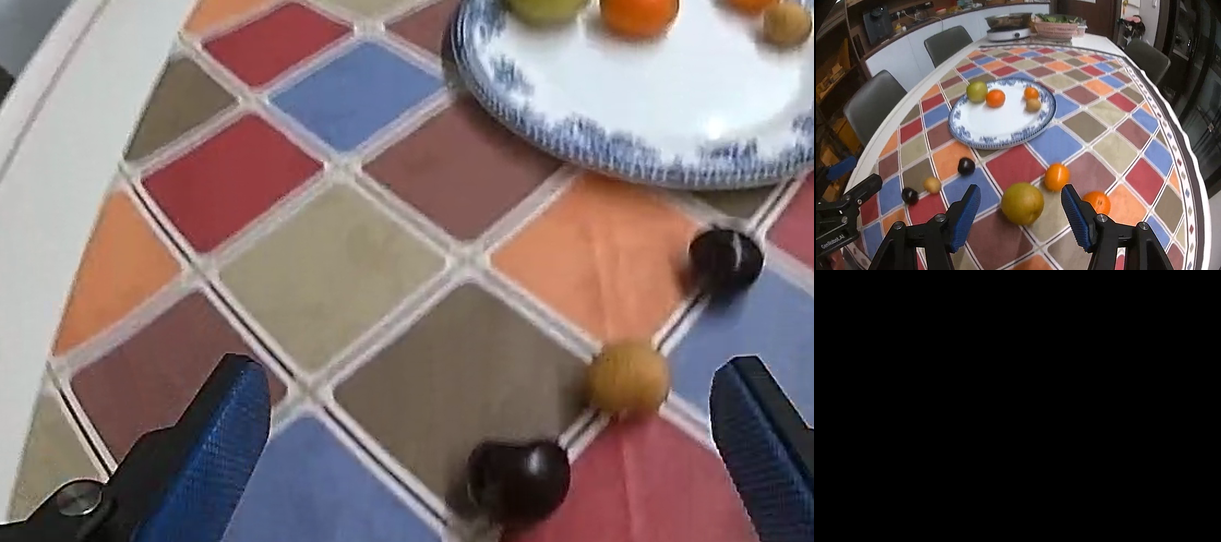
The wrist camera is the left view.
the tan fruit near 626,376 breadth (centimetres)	2.6
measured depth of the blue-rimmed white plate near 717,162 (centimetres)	26.3
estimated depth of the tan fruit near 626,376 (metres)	0.192
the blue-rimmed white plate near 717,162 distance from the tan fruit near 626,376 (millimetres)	110
